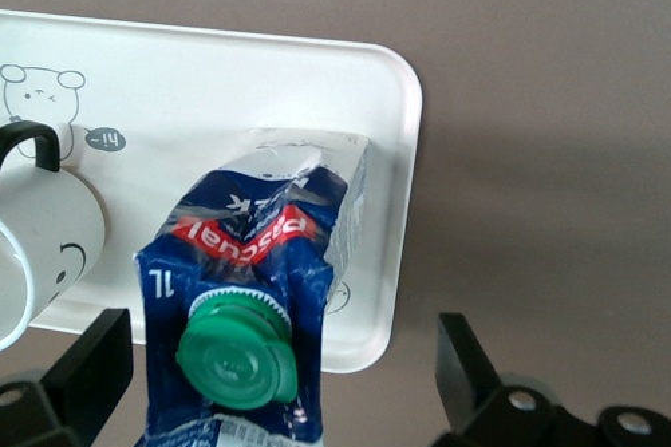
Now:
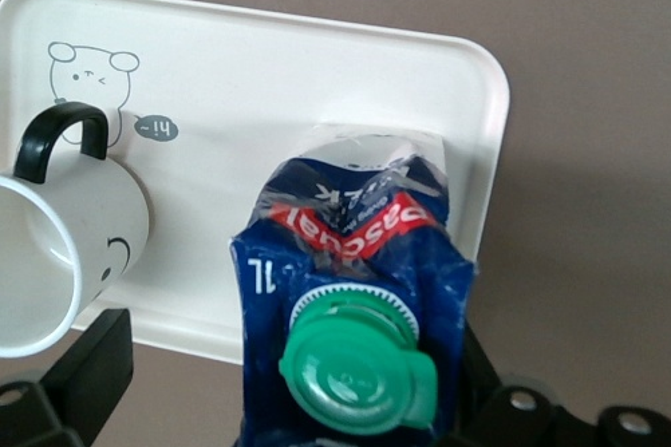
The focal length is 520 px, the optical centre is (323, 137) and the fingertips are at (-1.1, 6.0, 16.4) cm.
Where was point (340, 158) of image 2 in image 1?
[256, 169]
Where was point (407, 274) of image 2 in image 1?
[280, 278]
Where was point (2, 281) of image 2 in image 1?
out of view
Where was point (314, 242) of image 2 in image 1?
[212, 251]
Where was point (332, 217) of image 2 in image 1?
[237, 226]
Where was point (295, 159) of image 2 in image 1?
[214, 172]
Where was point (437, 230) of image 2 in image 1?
[307, 240]
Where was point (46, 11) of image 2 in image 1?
out of view
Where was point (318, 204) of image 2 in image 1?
[227, 214]
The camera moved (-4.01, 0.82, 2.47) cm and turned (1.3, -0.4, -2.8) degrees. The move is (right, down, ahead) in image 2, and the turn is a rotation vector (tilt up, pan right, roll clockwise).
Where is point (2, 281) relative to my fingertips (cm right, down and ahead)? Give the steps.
Match in image 1: out of view, so can't triangulate
Depth ~ 29.5 cm
Right of the camera ~ -18.5 cm
Down from the camera ~ 8.3 cm
Offset = (right, down, depth) - fingertips = (-18.5, 8.3, 29.5) - (-1.1, 6.0, 16.4) = (-17.4, 2.3, 13.1) cm
If I closed now, would that point be between the fingertips? no
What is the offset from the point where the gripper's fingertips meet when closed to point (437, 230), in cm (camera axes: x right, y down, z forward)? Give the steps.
Match in image 1: (307, 240)
Lens distortion: small
With the camera's turn undone = (307, 240) rotated by (-1.3, 0.4, 2.8) degrees = (305, 251)
Disparity in x = 305 - 437 = -132 px
Pixels from centre = 305 - 323 = -18 px
Depth = (focal length * move right - pixels from centre * move ahead) / disparity = (520 * (-4.01) - (-18) * 2.47) / (-132) = (-2085.2 - (-44.46)) / (-132) = -2040.74 / (-132) = 15.5 cm
Right of the camera = (x - centre x) * depth / focal length = (437 - 323) * 15.5 / 520 = 3.4 cm
Down from the camera = (y - centre y) * depth / focal length = (230 - 137) * 15.5 / 520 = 2.8 cm
Offset = (right, down, depth) - fingertips = (3.4, 2.8, 15.5) - (-1.1, 6.0, 16.4) = (4.5, -3.2, -0.9) cm
If I closed now, would that point be between the fingertips? no
